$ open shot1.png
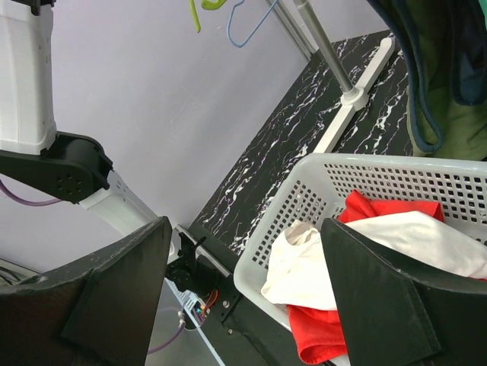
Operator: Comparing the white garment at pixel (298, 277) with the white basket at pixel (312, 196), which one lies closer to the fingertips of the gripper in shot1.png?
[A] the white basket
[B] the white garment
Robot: [B] the white garment
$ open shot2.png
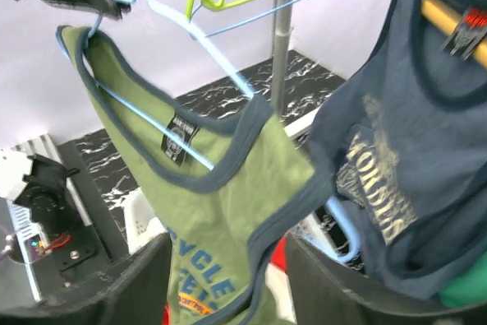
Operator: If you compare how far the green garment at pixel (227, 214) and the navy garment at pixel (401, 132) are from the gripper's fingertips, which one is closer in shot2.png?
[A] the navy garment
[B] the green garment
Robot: [B] the green garment
